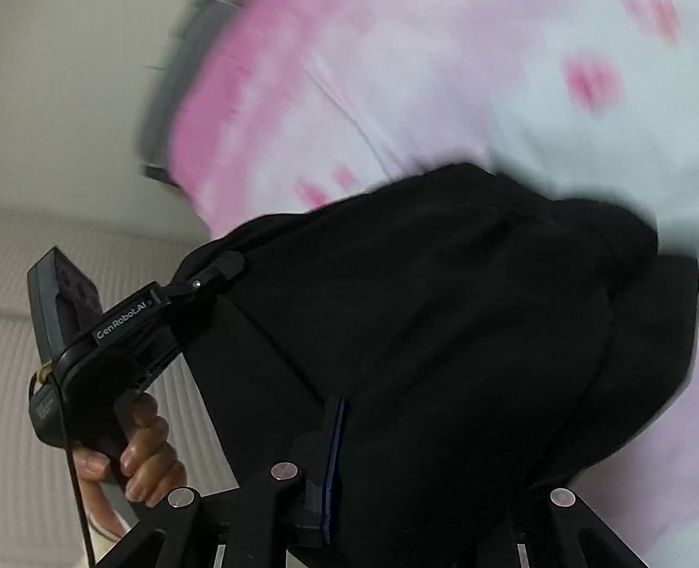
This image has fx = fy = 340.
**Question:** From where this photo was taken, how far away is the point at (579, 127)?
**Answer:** About 9.5 in from the camera.

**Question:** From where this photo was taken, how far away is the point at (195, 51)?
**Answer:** About 47.7 in from the camera.

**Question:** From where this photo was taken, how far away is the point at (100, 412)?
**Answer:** About 5.9 in from the camera.

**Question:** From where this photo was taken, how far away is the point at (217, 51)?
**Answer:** About 47.6 in from the camera.

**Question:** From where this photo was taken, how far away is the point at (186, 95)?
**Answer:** About 50.6 in from the camera.

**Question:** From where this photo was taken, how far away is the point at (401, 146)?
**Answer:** About 16.2 in from the camera.

